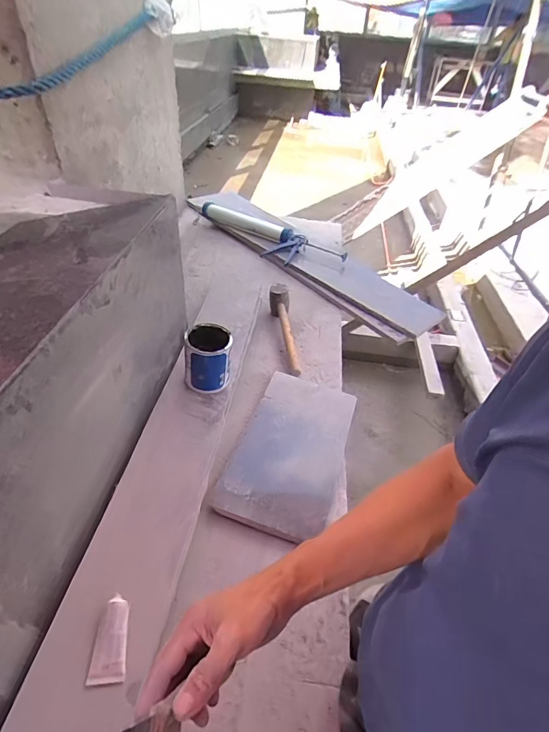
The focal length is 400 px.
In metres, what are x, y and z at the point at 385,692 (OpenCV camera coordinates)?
(0.100, 0.296, 0.364)

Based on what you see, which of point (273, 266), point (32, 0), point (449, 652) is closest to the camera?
point (449, 652)

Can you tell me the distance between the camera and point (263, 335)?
4.019ft

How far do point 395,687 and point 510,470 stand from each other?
246 millimetres

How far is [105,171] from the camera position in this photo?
121.7 centimetres

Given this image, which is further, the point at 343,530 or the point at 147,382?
the point at 147,382

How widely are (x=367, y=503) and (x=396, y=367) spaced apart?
6.898ft

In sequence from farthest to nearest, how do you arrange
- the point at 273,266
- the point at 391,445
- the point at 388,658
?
1. the point at 391,445
2. the point at 273,266
3. the point at 388,658

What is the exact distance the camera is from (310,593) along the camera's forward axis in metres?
0.415

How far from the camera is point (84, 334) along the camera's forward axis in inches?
22.97

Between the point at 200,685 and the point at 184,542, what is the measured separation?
1.142ft

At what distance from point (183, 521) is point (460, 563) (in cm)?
53.6

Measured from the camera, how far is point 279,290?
1258mm

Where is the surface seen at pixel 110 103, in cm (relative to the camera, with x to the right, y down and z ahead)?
(-48.3, -77.1, 117.9)

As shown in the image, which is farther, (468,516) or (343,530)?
(343,530)

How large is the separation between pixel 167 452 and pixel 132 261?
1.184 ft

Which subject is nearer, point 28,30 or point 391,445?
point 28,30

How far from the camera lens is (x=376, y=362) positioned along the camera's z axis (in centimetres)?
244.7

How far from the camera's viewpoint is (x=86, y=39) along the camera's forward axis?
1001 mm

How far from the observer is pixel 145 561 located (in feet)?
2.126

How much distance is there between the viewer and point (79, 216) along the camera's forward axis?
77.0cm

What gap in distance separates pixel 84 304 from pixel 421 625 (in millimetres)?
545

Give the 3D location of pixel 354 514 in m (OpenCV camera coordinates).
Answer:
(0.086, 0.159, 0.431)
